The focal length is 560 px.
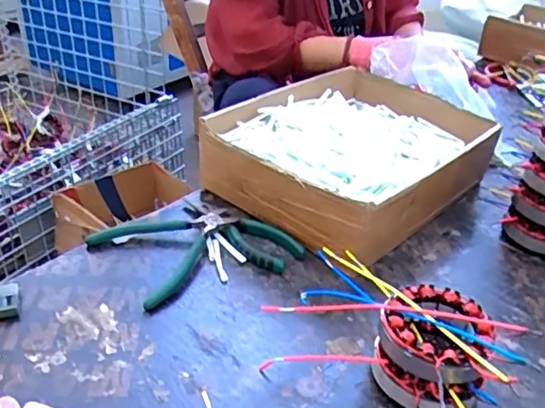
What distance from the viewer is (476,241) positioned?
2.133 ft

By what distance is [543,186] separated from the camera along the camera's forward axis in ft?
1.955

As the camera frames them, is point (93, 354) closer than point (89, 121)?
Yes

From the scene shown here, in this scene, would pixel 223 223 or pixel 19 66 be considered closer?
pixel 223 223

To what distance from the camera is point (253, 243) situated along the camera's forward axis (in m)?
0.591

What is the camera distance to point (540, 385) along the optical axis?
469 millimetres

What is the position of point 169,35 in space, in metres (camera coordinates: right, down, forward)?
(-0.337, -0.555, 1.834)

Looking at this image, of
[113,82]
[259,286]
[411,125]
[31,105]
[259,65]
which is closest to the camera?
[259,286]

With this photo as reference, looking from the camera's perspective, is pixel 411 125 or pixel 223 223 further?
pixel 411 125

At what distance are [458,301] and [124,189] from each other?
900mm

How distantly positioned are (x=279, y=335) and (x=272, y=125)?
0.913 feet

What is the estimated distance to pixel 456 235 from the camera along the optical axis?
2.142ft

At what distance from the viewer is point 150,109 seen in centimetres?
138.5

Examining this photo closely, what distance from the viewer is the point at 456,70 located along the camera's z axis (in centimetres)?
72.0

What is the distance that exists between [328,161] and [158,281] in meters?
0.223

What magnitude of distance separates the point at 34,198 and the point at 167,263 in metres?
0.719

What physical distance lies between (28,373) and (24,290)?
0.322 ft

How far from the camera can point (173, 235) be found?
1.927ft

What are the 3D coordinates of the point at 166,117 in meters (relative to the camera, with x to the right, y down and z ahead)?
(-0.270, -0.220, 1.425)

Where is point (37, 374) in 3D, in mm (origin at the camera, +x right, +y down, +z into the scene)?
(-185, 134, 439)

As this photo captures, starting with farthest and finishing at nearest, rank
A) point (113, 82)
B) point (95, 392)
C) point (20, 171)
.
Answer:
1. point (113, 82)
2. point (20, 171)
3. point (95, 392)

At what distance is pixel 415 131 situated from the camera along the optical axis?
760mm

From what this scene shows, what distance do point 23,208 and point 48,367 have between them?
0.766 metres
